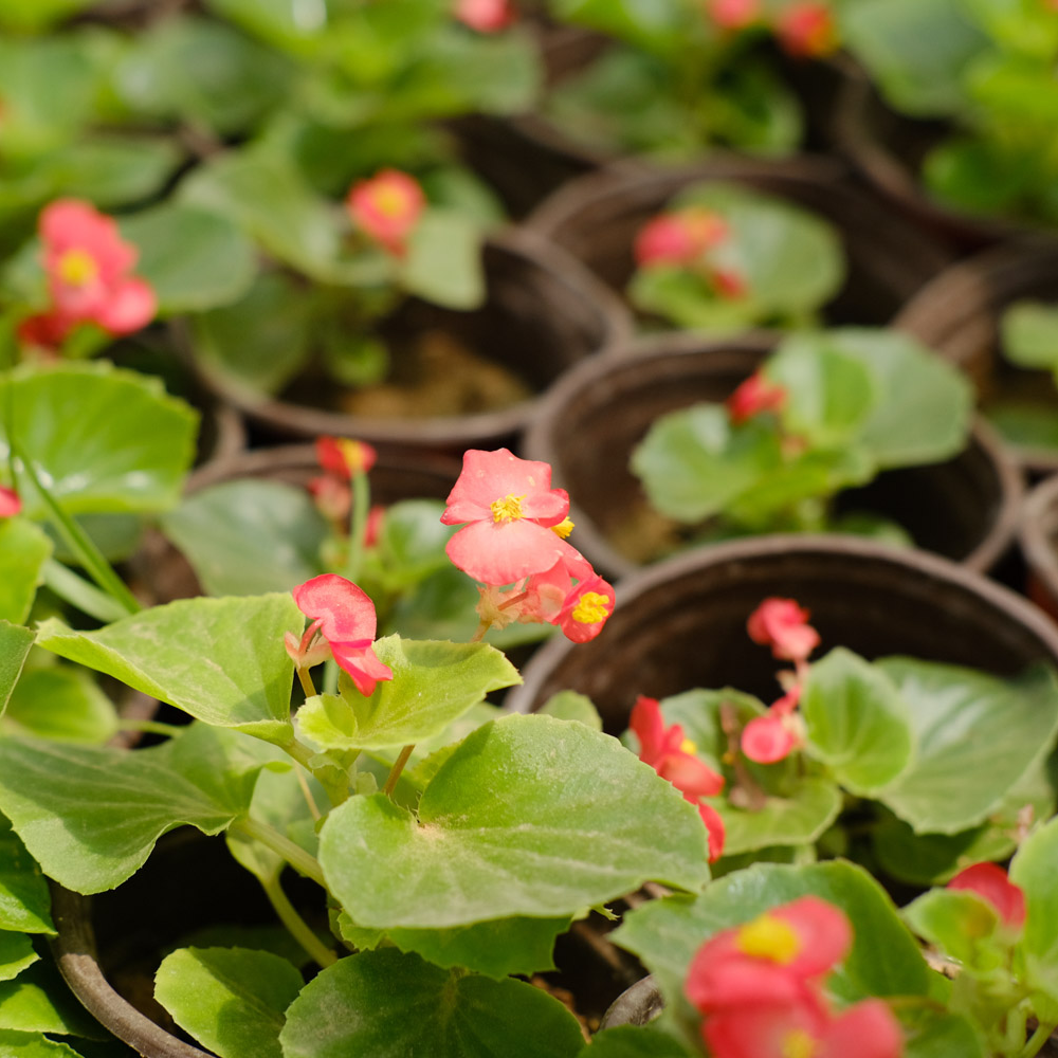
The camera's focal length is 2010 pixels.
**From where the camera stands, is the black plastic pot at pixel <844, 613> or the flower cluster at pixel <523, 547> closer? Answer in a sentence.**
Measured from the camera, the closer of the black plastic pot at pixel <844, 613> and the flower cluster at pixel <523, 547> is the flower cluster.

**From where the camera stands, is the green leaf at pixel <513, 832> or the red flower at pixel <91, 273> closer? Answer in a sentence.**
Measured from the camera, the closer of the green leaf at pixel <513, 832> and the red flower at pixel <91, 273> is the green leaf.

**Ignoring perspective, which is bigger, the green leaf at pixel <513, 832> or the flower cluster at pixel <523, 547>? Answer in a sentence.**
Of the two objects, the green leaf at pixel <513, 832> and the flower cluster at pixel <523, 547>, the larger is the green leaf.

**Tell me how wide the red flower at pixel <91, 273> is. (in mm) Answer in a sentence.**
The true width of the red flower at pixel <91, 273> is 28 mm.

